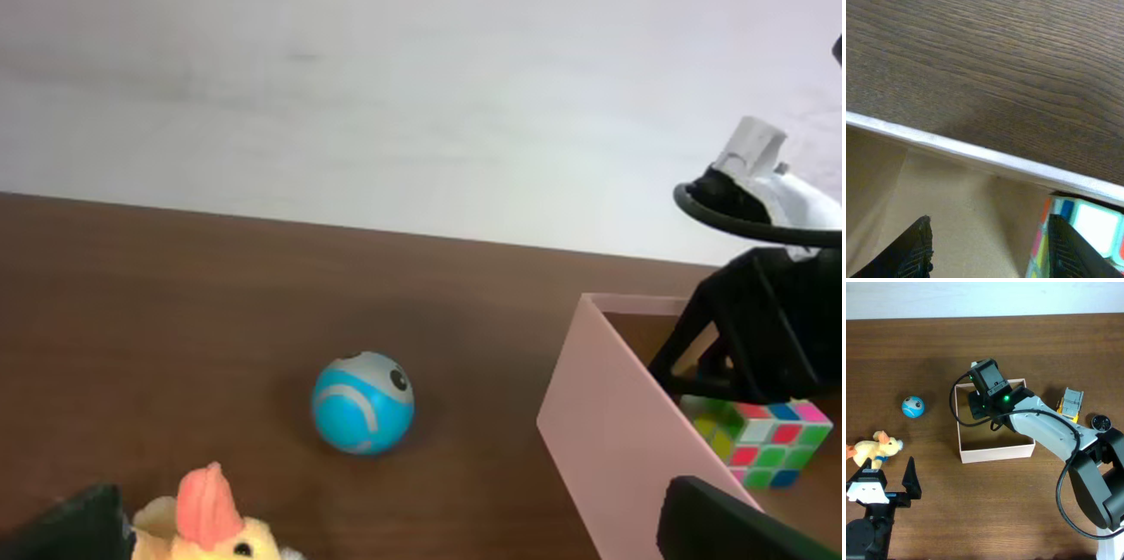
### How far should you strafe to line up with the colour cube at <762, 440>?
207 mm to the right

